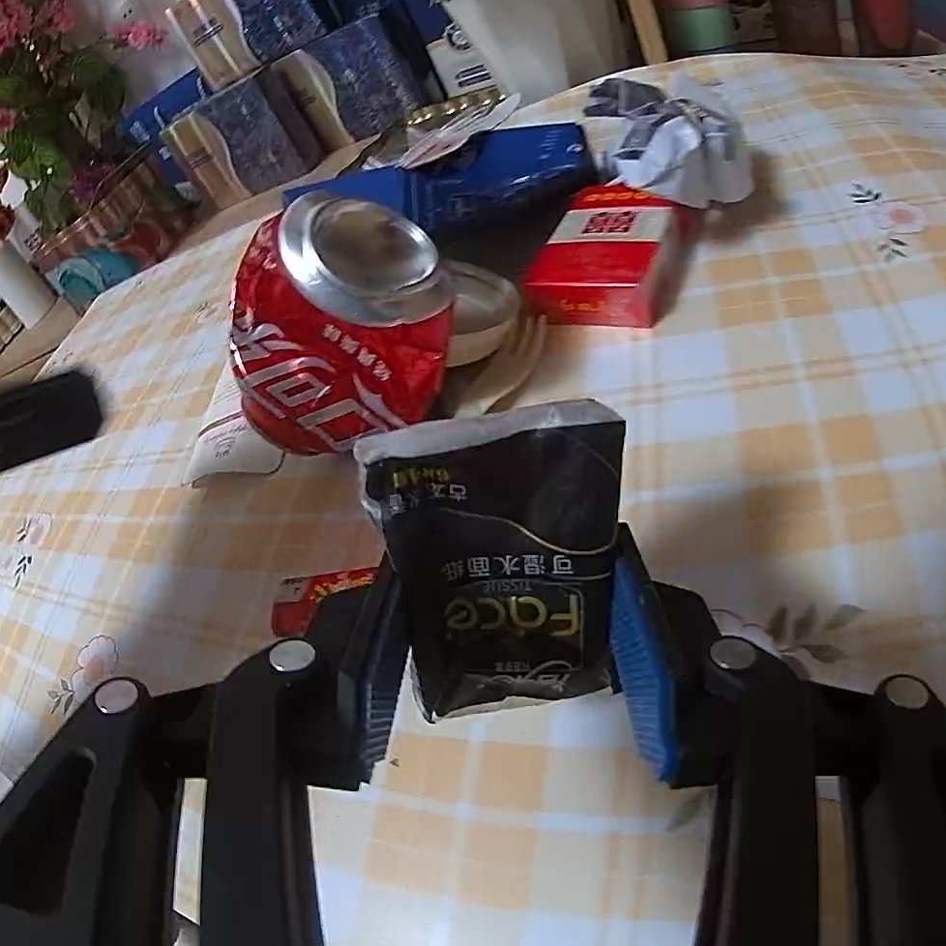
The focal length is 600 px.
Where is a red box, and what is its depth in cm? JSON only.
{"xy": [614, 259], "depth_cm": 24.7}
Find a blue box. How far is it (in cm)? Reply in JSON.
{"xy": [549, 177], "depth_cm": 30.0}
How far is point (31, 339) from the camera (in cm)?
93.7
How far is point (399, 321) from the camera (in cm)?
18.9
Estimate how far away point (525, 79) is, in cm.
50.0
